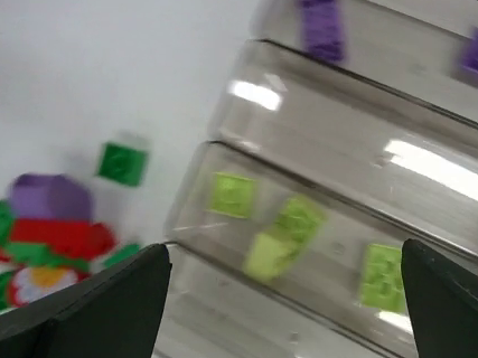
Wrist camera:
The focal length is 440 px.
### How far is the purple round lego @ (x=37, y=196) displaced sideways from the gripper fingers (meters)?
0.194 meters left

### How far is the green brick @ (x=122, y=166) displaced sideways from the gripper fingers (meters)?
0.142 meters left

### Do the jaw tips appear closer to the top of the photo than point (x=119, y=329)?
yes

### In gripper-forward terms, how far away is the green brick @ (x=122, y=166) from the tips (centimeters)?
17.4 centimeters

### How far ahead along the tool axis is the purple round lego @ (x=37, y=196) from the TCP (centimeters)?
13.3 centimeters

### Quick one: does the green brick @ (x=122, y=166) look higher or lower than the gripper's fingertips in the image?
higher

